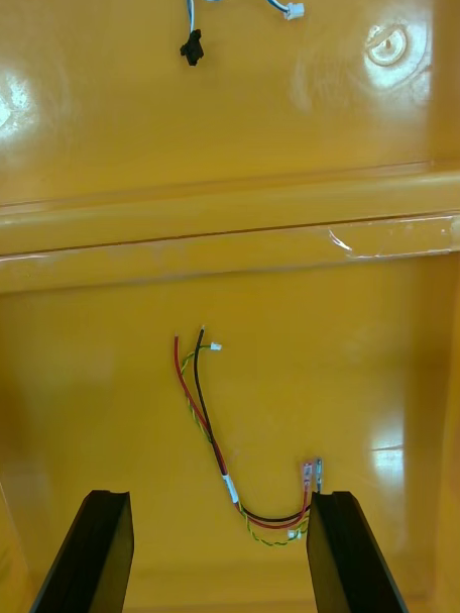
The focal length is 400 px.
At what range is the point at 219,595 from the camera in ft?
0.98

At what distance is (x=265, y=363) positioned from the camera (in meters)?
0.24

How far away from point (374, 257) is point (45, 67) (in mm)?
183

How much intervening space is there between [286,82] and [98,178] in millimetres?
109

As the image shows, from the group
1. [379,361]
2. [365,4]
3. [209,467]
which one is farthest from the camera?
[209,467]

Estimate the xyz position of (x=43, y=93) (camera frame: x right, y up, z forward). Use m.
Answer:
(-0.095, 0.108, 0.200)

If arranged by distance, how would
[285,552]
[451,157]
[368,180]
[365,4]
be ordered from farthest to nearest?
[285,552]
[451,157]
[365,4]
[368,180]

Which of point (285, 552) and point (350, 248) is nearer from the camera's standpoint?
point (350, 248)

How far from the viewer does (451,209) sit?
15.4 centimetres

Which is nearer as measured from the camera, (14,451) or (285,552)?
(14,451)

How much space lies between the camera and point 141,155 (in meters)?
0.21

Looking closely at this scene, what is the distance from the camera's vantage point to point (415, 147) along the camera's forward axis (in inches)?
8.21

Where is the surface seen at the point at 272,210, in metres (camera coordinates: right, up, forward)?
(0.017, 0.037, 0.156)

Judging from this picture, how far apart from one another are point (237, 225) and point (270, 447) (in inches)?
6.42

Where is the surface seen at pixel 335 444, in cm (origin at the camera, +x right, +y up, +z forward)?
(6.9, -9.0, 26.0)

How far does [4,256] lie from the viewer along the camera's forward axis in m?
0.16

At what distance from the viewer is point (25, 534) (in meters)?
0.28

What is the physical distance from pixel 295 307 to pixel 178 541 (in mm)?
192

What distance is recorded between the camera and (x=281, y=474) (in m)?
0.27

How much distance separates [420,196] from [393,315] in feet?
0.32

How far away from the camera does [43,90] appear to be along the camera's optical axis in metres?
0.20

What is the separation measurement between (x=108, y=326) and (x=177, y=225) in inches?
4.09

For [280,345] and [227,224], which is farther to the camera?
[280,345]
